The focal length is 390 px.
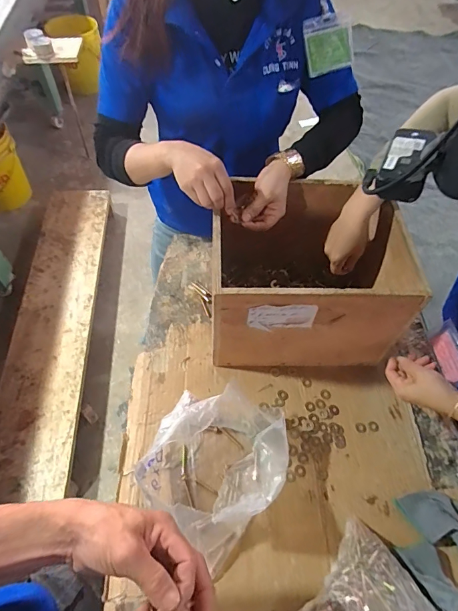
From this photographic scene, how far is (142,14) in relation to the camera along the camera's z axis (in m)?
0.614

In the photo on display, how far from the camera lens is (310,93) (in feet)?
2.350

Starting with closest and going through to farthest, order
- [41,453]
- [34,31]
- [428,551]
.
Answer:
[428,551], [41,453], [34,31]

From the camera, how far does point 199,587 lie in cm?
37.7

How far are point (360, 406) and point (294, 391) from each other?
12.2 cm

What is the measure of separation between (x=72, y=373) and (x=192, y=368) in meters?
0.805

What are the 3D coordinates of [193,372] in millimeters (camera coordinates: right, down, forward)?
(-66, 126, 737)

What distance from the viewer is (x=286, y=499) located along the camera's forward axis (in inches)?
24.61

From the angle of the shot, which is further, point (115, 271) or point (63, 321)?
point (115, 271)

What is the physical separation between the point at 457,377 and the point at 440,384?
1.54 inches

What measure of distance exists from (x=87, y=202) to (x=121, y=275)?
405 mm

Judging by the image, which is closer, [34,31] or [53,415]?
[53,415]

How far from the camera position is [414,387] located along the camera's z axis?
61.4 cm

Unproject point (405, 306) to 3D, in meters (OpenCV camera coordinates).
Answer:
(0.265, 0.002, 0.587)

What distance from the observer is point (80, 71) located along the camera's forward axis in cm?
221.9

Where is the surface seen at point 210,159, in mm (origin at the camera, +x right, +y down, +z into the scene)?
(-28, -220, 592)

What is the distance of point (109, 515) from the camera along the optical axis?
1.230 ft

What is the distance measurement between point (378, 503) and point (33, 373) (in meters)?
1.192

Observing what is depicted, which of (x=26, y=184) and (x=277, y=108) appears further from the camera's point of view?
(x=26, y=184)

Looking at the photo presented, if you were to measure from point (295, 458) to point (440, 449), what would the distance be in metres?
0.257

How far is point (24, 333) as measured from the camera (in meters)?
1.468

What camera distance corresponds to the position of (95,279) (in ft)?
5.257

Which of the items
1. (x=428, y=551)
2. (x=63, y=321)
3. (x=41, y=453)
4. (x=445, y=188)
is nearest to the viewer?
(x=445, y=188)
